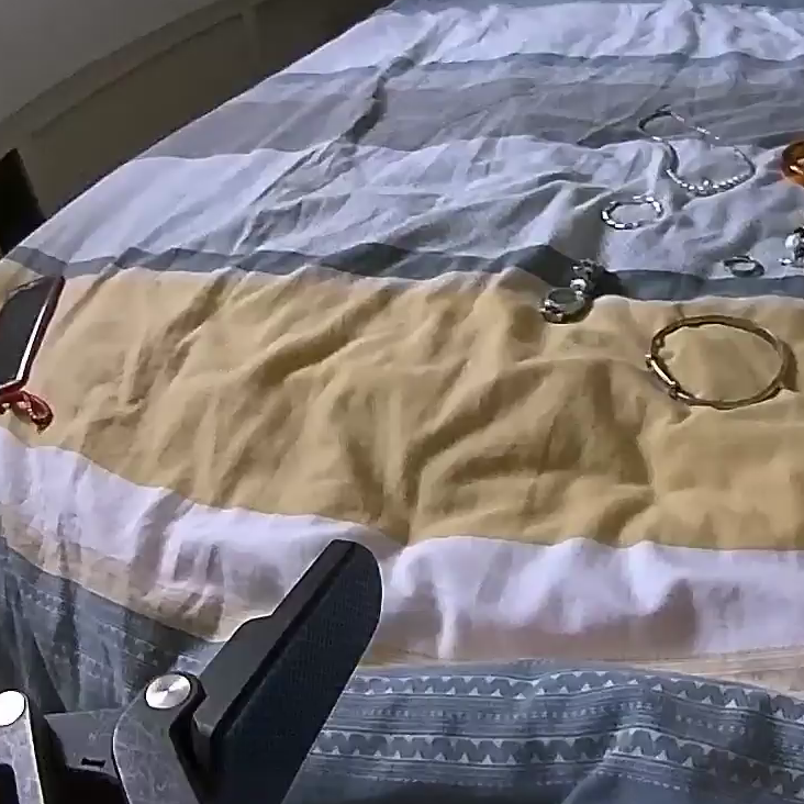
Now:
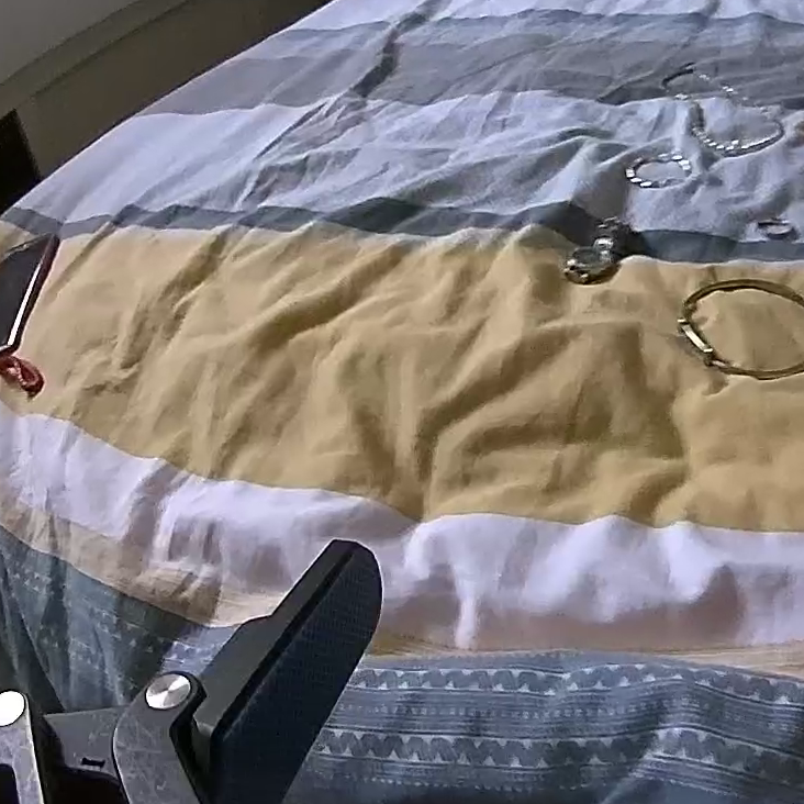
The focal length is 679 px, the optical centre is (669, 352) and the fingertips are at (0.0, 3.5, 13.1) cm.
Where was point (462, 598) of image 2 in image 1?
[444, 613]
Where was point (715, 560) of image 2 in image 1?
[674, 576]
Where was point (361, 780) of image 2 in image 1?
[348, 777]
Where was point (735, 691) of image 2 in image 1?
[687, 696]
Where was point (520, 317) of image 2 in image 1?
[498, 356]
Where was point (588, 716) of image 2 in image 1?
[553, 718]
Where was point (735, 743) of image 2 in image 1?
[686, 742]
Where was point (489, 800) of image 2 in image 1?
[463, 795]
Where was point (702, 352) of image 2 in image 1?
[667, 385]
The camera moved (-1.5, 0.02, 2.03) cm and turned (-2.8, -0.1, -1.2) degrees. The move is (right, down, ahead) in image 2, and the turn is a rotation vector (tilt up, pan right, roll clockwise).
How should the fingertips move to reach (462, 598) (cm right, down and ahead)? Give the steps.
Match in image 1: (444, 613)
Lens distortion: too large to triangulate
Depth ~ 21.9 cm
Right of the camera ~ -7.2 cm
Down from the camera ~ 8.6 cm
Offset = (right, down, depth) - fingertips = (-7.2, 8.6, 21.9) - (0.0, 3.5, 13.1) = (-7.2, 5.1, 8.8) cm
If I closed now, would that point be between the fingertips? no
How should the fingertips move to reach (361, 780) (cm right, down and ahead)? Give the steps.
Match in image 1: (348, 777)
Lens distortion: too large to triangulate
Depth ~ 15.9 cm
Right of the camera ~ -9.3 cm
Down from the camera ~ 12.9 cm
Offset = (right, down, depth) - fingertips = (-9.3, 12.9, 15.9) - (0.0, 3.5, 13.1) = (-9.3, 9.4, 2.8) cm
If I closed now, would that point be between the fingertips? no
